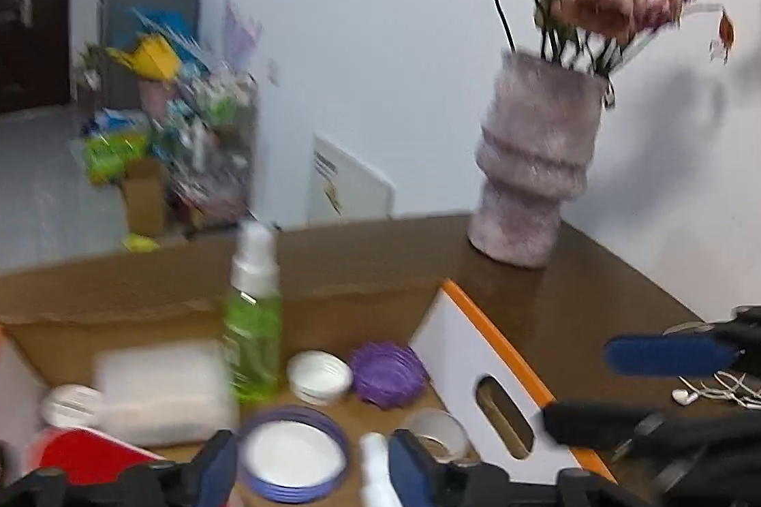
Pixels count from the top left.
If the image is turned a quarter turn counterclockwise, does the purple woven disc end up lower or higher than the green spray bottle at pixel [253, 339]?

Higher

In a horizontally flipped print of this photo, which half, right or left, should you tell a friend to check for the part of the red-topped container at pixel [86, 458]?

Right

